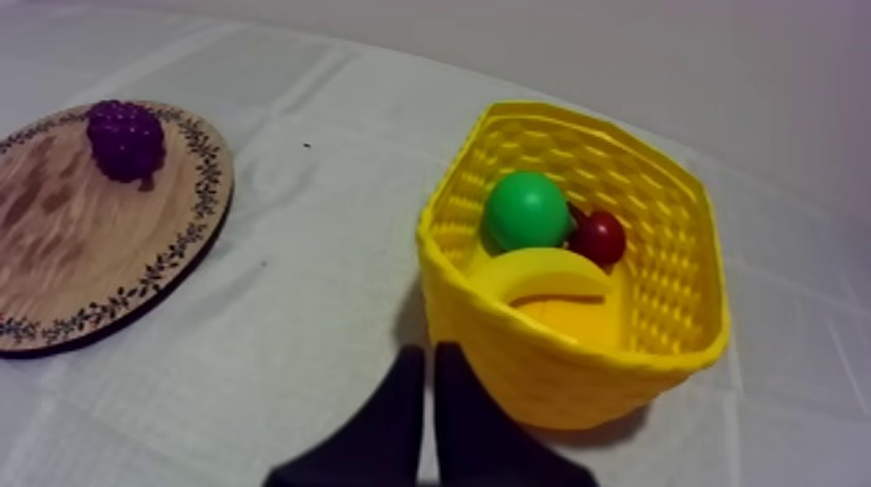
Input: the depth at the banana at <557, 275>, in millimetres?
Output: 354 mm or so.
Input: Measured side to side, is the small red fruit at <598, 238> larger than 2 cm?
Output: yep
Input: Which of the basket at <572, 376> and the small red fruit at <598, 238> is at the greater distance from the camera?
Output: The small red fruit is more distant.
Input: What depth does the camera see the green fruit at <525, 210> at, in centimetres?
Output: About 35.7 cm from the camera.
